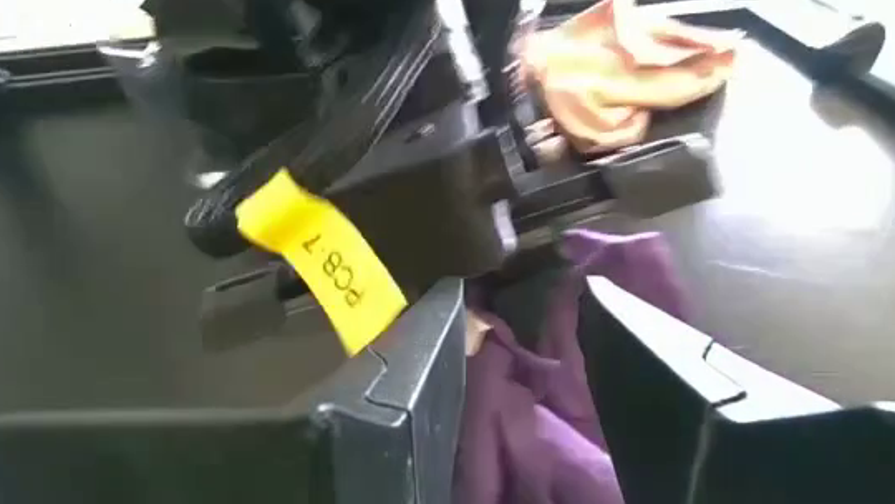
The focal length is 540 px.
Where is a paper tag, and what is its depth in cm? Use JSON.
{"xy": [292, 222], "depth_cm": 12.1}
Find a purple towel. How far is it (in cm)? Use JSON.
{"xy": [531, 455], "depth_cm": 17.7}
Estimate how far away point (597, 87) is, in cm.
39.8
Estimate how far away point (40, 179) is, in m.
0.360
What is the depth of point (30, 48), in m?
0.454
